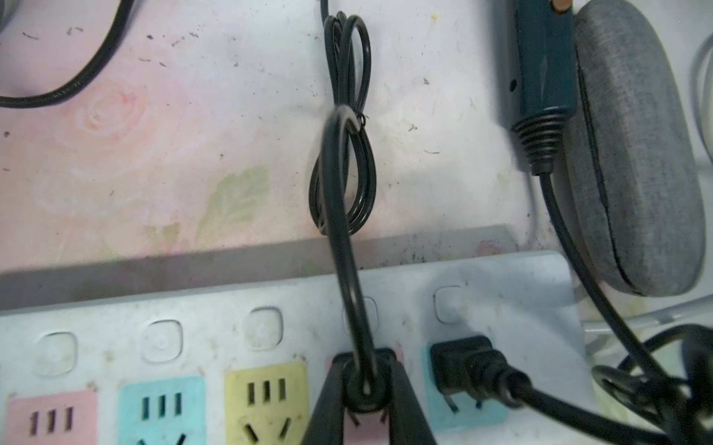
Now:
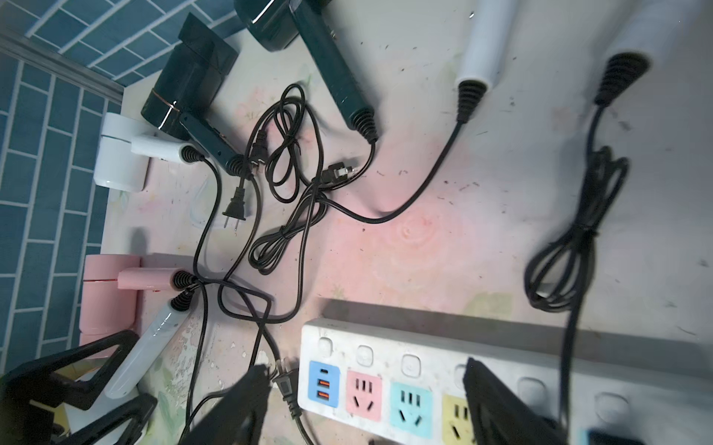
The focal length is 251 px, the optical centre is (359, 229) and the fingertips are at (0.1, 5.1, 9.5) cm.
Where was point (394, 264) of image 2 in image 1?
[78, 176]
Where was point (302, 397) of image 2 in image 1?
out of view
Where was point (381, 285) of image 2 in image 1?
[58, 219]
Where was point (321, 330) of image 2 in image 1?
out of view
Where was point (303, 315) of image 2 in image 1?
out of view
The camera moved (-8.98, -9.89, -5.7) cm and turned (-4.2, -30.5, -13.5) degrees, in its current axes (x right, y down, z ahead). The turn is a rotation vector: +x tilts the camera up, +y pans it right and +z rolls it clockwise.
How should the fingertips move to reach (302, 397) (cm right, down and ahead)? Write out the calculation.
In image 1: out of view, so can't triangulate
Depth ≈ 24.6 cm
Right of the camera ≈ -5.6 cm
Down from the camera ≈ 15.4 cm
From the fingertips = (right, down, depth) - fingertips = (-5.6, 15.4, 24.6) - (0.1, 5.1, 9.5) = (-5.7, 10.3, 15.1) cm
Is that point where the fingertips would close? no
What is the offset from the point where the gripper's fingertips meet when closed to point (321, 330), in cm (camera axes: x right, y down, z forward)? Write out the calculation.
In image 1: out of view, so can't triangulate
Depth ≈ 24.4 cm
Right of the camera ≈ -3.6 cm
Down from the camera ≈ 9.2 cm
From the fingertips = (right, down, depth) - fingertips = (-3.6, 9.2, 24.4) - (0.1, 5.1, 9.5) = (-3.7, 4.1, 14.9) cm
Is that point where the fingertips would close? no
